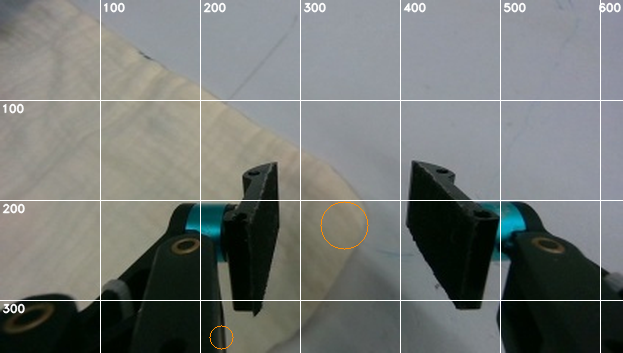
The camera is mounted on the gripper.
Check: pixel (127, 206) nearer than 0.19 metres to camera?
Yes
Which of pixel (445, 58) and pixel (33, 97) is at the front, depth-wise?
pixel (445, 58)
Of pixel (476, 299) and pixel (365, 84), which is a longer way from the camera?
pixel (365, 84)
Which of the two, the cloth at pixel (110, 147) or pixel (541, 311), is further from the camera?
cloth at pixel (110, 147)
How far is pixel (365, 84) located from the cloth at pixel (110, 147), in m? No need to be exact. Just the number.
0.14
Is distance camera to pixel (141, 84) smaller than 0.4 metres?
Yes
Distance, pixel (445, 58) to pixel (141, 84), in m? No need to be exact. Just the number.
0.17
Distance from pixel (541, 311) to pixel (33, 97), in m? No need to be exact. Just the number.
0.26
